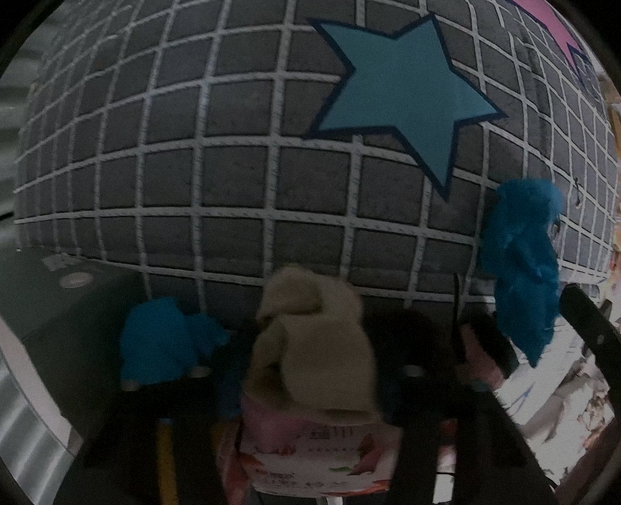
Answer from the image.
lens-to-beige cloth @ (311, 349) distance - 8.1 cm
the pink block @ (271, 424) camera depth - 9.5 cm
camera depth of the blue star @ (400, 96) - 10.6 cm
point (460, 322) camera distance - 14.2 cm
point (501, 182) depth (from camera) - 11.6 cm
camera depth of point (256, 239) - 12.8 cm
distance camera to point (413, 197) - 12.2 cm
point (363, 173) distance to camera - 11.9 cm
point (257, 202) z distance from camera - 12.3 cm
